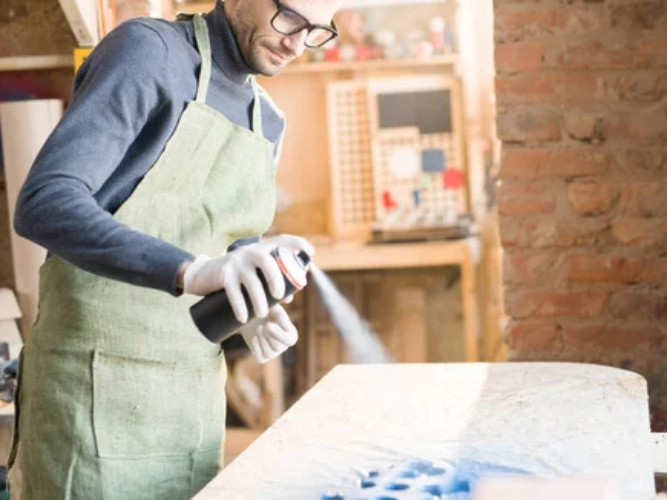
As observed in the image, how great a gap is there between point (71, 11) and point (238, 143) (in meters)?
1.27

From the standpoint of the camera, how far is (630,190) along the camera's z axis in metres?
2.77

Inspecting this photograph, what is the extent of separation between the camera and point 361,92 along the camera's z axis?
16.1 ft

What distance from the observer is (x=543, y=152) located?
9.22 feet

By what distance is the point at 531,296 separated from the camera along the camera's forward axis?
112 inches

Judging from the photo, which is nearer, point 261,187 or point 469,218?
point 261,187

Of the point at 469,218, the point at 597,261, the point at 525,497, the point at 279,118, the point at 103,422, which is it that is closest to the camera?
the point at 525,497

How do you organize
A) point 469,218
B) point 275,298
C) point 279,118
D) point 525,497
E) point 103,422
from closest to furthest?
point 525,497 < point 275,298 < point 103,422 < point 279,118 < point 469,218

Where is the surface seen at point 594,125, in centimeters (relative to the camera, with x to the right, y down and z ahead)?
(70, -34, 278)

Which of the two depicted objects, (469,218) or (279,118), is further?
(469,218)

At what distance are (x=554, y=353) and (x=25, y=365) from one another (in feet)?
4.80

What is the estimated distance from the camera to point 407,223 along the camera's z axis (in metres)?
4.72

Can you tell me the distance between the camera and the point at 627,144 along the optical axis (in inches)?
109

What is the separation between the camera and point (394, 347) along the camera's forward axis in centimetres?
501

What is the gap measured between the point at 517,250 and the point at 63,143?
5.13 ft

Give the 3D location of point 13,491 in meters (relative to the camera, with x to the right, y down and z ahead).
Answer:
(-0.63, 0.47, 2.07)

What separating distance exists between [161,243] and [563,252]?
1573 mm

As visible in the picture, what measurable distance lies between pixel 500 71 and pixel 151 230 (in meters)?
1.32

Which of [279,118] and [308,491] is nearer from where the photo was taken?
[308,491]

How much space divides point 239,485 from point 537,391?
0.67m

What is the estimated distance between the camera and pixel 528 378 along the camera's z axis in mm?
2030

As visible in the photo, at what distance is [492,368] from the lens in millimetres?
2122

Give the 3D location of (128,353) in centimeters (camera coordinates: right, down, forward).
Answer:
(-36, 18, 187)
